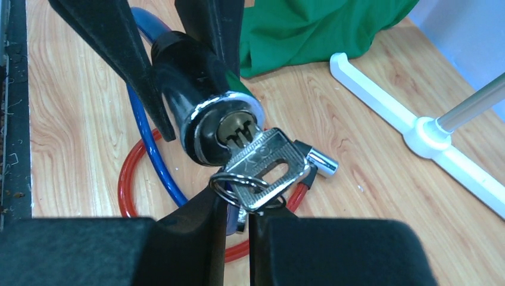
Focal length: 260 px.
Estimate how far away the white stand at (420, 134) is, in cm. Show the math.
Real size ~ 5.1 cm
Endpoints: (410, 148), (432, 118)
Size in the image = sqrt((432 - 410)**2 + (148 - 118)**2) = 37 px
Distance from the camera = focal length * real size / size in the image = 260 * 5.1 / 37 = 35.8 cm
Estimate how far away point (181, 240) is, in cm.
4.5
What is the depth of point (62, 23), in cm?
35.8
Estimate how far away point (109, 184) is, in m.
0.27
